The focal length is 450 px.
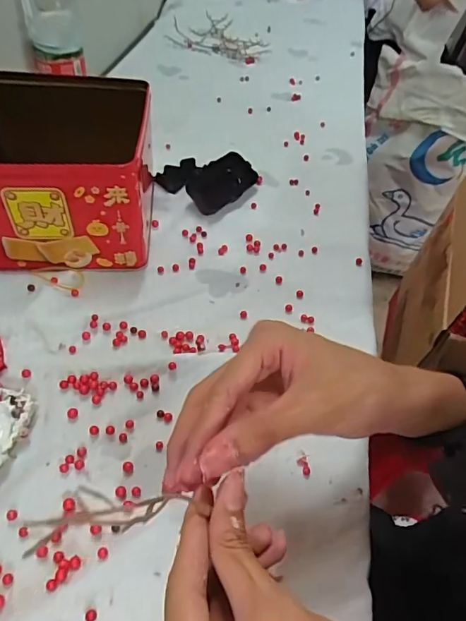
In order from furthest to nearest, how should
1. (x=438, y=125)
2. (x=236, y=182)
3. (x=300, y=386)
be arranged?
(x=438, y=125) → (x=236, y=182) → (x=300, y=386)

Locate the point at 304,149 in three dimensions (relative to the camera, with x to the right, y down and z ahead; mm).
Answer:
(109, -244, 680)

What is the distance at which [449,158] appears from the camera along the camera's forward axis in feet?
4.235

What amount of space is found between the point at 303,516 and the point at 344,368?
5.71 inches

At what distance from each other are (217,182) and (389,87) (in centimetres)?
110.6

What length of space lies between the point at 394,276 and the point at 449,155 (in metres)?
0.439

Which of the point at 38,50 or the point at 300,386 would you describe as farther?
the point at 38,50

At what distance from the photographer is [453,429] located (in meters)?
0.278

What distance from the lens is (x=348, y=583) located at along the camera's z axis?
11.81 inches

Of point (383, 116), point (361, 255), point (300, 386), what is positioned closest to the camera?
point (300, 386)

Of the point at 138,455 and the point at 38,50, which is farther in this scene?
the point at 38,50

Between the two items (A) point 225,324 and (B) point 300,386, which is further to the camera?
(A) point 225,324

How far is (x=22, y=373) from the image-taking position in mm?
374

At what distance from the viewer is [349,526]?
0.326 meters

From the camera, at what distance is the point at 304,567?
30.3cm

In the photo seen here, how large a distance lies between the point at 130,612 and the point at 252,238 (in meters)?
0.369

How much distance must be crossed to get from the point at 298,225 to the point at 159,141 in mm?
247

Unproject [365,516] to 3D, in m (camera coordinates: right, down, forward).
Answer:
(0.098, 0.153, 0.332)

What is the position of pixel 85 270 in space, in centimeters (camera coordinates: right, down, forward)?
(-15.3, -4.1, 46.3)

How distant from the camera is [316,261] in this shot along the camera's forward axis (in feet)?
1.680

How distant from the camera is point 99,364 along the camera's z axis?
1.259 feet

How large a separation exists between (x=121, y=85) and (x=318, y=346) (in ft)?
1.379

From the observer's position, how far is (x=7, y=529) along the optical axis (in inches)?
11.84
